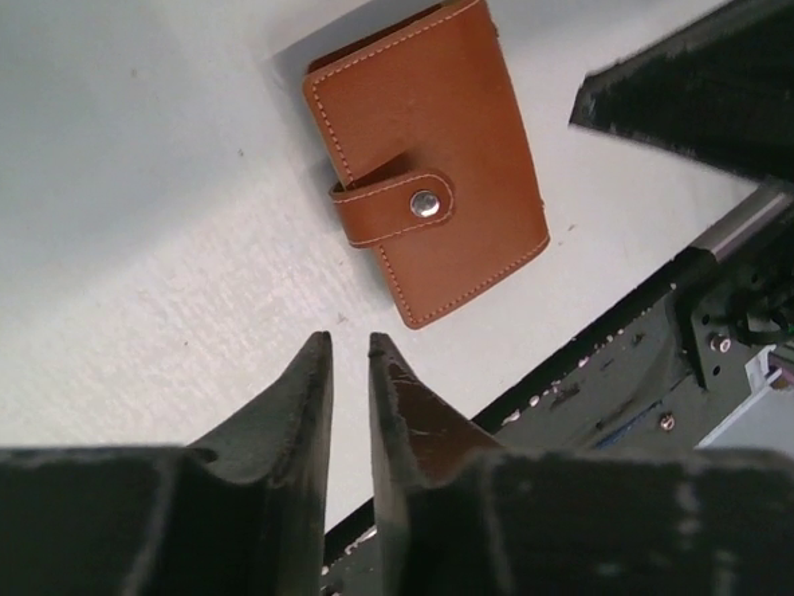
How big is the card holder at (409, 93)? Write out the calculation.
Physical size ≈ 10.6 cm
Opposite edges: (390, 28), (466, 300)
Size in pixels = √((466 − 390)² + (300 − 28)²) = 282 px
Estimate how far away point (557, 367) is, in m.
0.291
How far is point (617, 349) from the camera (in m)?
0.302
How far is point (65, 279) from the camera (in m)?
0.184
